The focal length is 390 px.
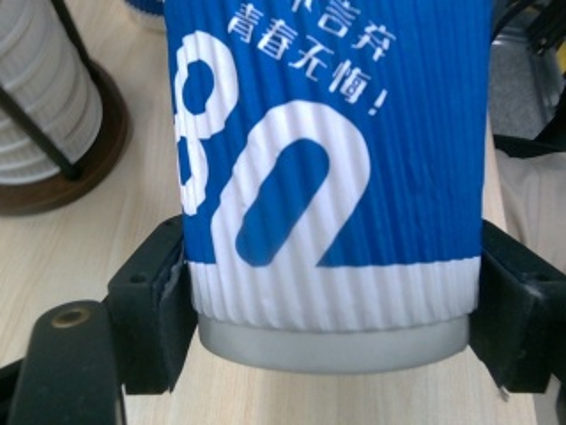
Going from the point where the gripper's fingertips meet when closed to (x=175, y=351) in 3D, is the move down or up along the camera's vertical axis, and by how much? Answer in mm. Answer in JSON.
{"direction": "down", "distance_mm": 20}

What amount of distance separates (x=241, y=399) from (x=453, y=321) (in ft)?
0.48

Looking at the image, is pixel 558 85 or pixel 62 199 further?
pixel 558 85

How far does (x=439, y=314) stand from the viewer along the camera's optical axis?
0.212 ft

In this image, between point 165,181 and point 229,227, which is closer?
point 229,227

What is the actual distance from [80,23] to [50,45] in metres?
0.12

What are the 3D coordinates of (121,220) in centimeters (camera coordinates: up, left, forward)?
(-0.4, 8.8, 20.9)

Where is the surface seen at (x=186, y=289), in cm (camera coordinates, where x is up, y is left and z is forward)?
(-1.6, 2.0, 8.1)

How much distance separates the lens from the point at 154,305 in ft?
0.22

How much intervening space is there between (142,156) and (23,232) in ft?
0.24

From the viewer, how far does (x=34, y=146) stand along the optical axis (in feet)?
0.58

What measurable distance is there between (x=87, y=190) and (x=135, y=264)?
0.16 meters

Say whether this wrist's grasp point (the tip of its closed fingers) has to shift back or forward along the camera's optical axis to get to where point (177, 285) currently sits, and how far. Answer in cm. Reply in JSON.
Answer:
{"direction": "back", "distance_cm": 3.8}

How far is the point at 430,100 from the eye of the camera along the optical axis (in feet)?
0.18

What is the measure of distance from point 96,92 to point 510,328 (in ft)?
0.72

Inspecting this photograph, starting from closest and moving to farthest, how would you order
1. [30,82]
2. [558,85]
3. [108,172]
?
[30,82] < [108,172] < [558,85]

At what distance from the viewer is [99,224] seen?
206mm

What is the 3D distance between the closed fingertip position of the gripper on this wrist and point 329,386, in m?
0.11

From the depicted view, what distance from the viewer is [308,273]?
6.1 cm

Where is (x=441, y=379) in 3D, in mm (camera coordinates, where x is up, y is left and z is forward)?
(-87, -82, 198)

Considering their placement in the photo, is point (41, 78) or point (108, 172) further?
point (108, 172)

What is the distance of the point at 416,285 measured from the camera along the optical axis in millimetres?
62

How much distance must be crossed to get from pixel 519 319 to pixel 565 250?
1.034 feet

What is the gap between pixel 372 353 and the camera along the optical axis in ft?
0.20

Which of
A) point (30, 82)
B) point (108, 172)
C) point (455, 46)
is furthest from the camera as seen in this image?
point (108, 172)

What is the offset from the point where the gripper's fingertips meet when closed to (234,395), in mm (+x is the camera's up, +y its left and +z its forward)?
(-81, 34, 71)

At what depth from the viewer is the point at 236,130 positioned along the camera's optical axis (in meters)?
0.06
